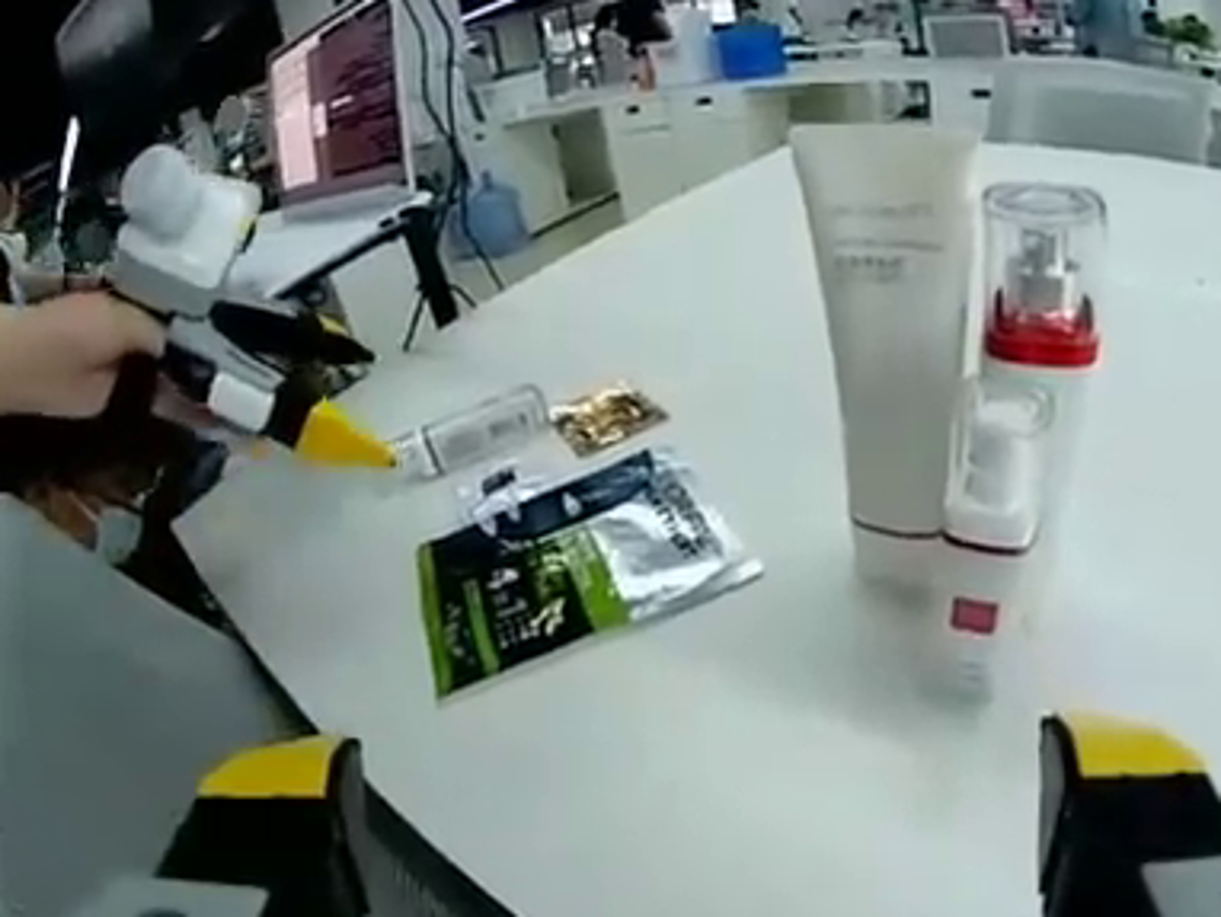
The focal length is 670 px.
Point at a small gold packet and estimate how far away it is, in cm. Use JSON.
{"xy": [596, 423], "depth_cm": 43.3}
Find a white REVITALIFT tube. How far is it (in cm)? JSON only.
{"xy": [886, 186], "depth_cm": 19.0}
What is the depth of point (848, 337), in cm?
22.2
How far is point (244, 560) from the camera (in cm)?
37.6
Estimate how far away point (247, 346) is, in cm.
31.7
